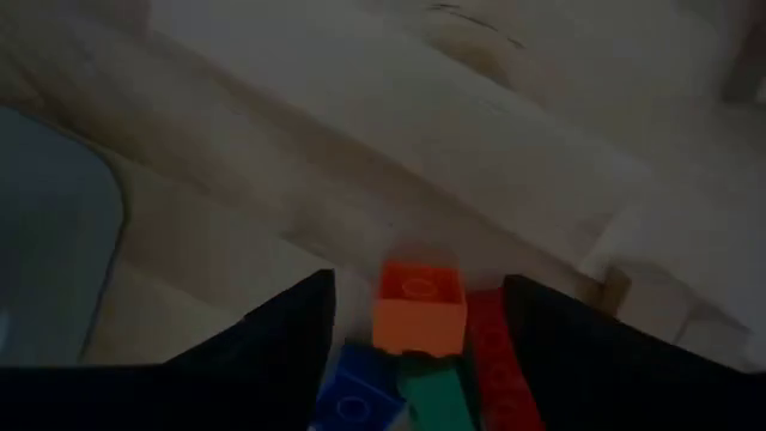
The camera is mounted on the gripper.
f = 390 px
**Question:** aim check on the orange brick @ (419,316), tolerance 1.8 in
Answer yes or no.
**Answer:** yes

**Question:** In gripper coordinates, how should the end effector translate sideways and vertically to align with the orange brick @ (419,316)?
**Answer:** Right 0.001 m, then down 0.022 m.

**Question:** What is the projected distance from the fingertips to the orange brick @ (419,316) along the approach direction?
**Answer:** About 0.017 m.

